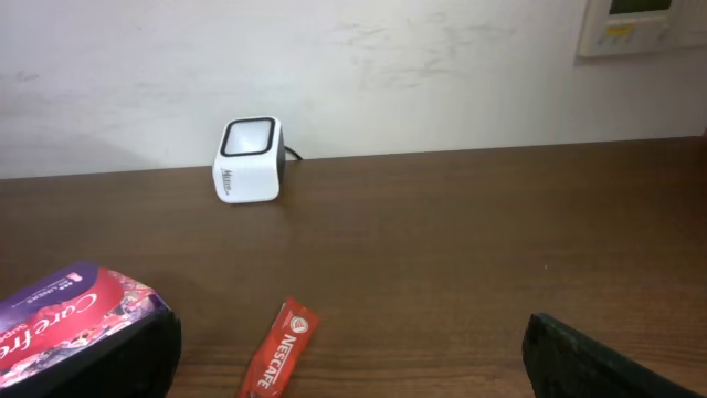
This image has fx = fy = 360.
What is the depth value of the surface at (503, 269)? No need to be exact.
Somewhere near 14 in.
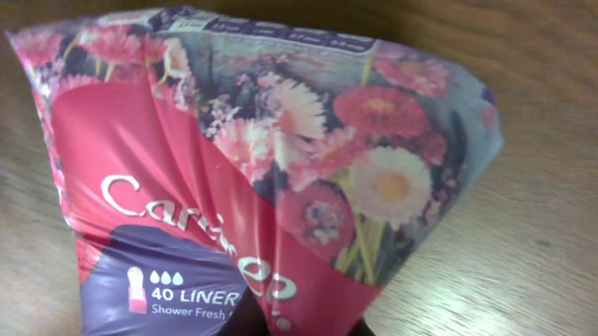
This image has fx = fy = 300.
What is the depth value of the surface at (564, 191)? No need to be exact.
Somewhere near 5 in.
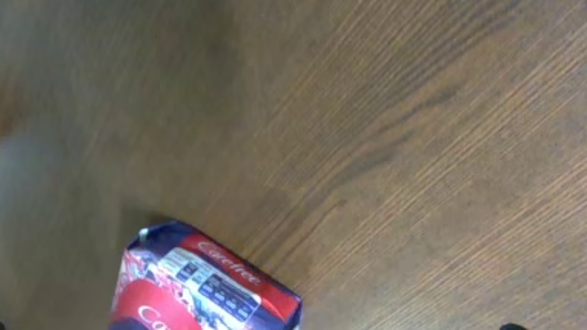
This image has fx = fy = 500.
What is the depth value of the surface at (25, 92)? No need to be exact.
Somewhere near 16 in.
